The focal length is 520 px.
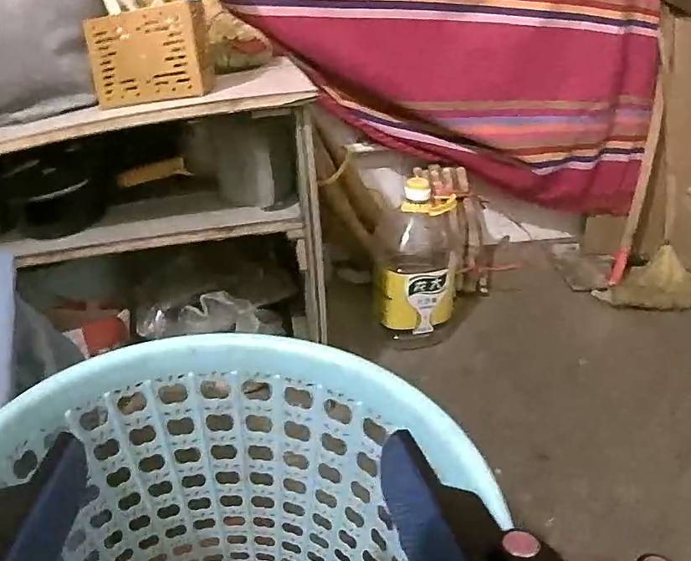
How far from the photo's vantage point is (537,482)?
0.78 meters

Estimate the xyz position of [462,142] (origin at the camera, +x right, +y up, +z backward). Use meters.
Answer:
(0.272, 0.307, -1.120)

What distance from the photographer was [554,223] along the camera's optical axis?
1384mm

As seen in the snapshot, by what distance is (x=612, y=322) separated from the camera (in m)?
1.14

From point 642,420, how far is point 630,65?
83.1 cm

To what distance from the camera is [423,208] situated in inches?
36.81

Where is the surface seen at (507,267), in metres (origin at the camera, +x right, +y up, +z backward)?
(0.438, 0.039, -1.342)

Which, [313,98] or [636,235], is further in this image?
[636,235]

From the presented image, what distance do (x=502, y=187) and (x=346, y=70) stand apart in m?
0.49

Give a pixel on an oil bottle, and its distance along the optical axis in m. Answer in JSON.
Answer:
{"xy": [417, 272], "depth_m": 0.973}

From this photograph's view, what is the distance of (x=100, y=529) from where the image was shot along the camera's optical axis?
0.869 feet

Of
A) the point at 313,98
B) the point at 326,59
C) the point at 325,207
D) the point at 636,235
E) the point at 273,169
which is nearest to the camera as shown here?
the point at 313,98

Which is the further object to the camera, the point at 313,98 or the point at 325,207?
the point at 325,207

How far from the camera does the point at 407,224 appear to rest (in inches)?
38.15

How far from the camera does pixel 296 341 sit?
26.4 centimetres

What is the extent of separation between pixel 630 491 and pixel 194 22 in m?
0.99

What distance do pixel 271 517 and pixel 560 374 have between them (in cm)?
83.9

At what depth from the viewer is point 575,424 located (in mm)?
882

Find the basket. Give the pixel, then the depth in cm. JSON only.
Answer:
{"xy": [212, 364], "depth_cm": 26.7}
